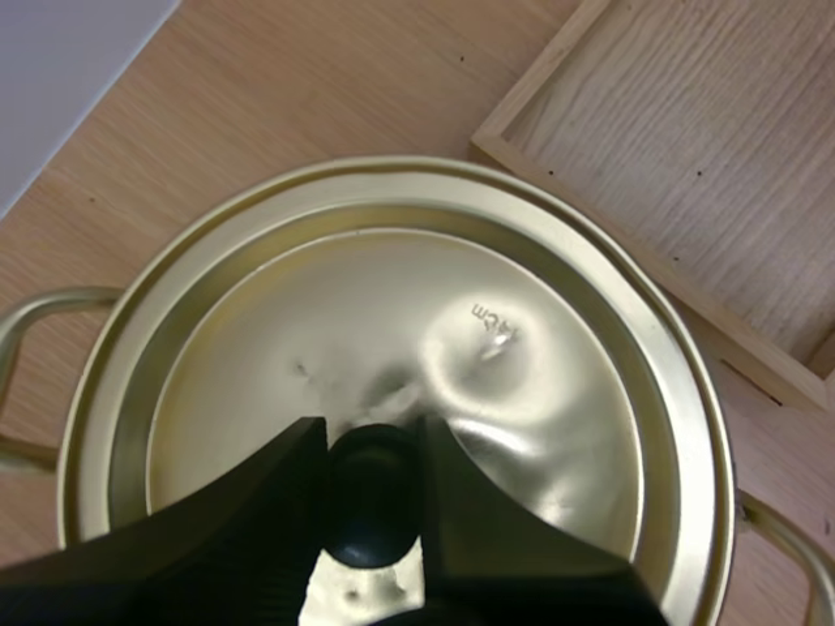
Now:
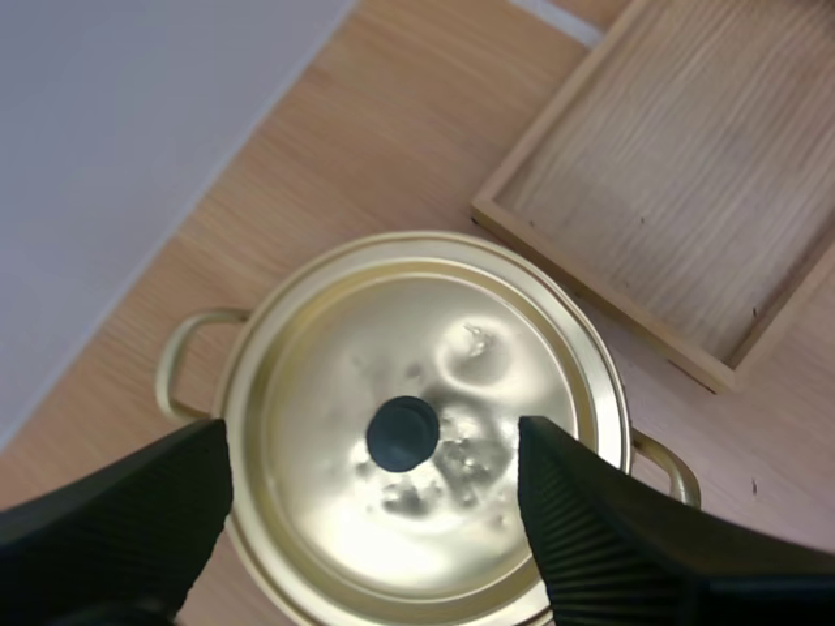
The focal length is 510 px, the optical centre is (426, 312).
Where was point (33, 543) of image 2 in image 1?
on the gripper
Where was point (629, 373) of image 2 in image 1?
hidden
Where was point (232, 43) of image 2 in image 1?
out of view
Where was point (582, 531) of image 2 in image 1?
on the gripper
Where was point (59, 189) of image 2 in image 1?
out of view
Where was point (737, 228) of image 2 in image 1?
[823, 188]
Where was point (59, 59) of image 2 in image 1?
out of view
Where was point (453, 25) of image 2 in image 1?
out of view
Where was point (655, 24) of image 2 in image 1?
out of view
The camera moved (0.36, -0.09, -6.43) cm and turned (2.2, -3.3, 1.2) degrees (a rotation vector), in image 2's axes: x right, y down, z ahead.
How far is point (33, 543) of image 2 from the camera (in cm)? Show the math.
In image 1: it moves with the camera, so can't triangulate
Depth ≈ 6.2 cm
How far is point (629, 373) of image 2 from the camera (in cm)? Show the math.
In image 1: hidden, so can't triangulate
Depth ≈ 23.9 cm
